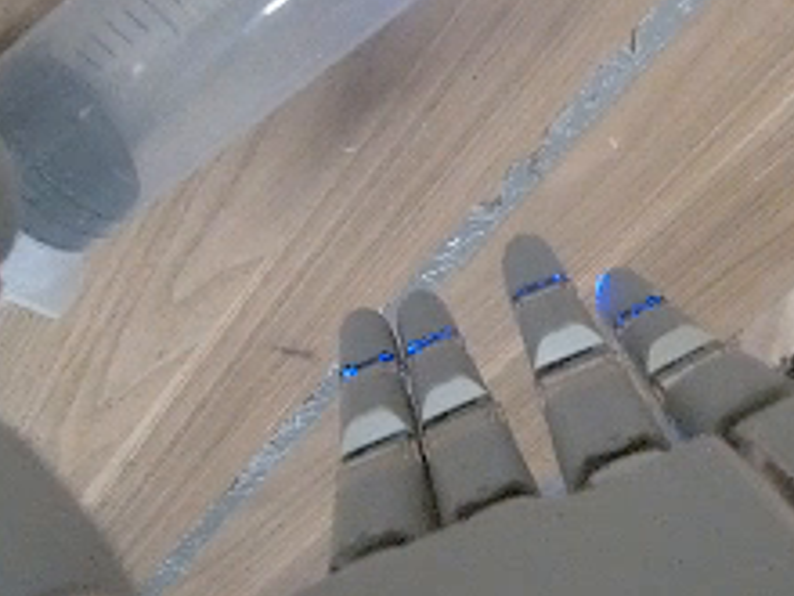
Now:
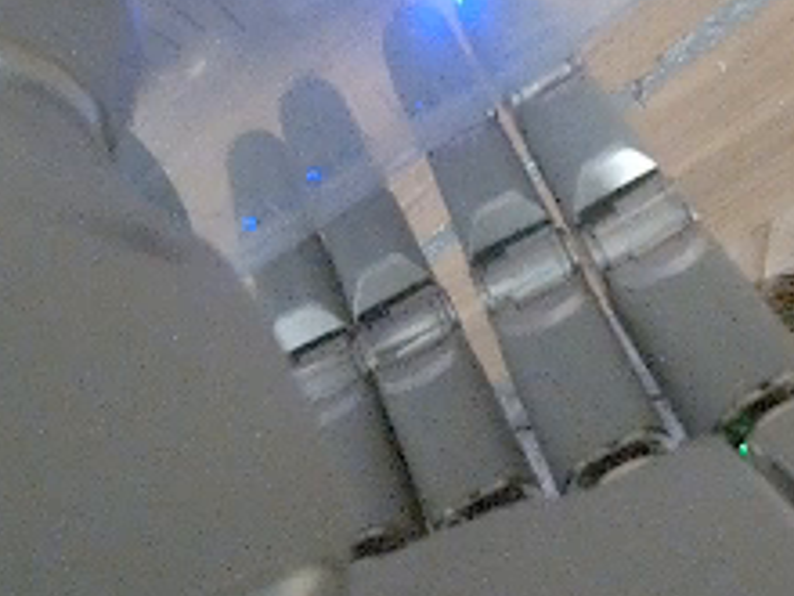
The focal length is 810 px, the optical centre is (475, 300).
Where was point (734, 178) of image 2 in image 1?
[677, 275]
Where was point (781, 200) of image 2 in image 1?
[740, 307]
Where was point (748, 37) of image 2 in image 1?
[629, 113]
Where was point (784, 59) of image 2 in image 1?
[677, 139]
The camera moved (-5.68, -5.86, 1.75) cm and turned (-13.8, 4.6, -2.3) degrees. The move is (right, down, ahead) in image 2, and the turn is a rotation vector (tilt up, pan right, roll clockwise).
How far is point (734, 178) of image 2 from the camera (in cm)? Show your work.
In image 1: (677, 275)
Lens distortion: small, but non-square pixels can throw off triangulation
Depth ≈ 42.4 cm
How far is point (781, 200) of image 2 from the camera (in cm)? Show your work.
In image 1: (740, 307)
Lens distortion: small, but non-square pixels can throw off triangulation
Depth ≈ 49.1 cm
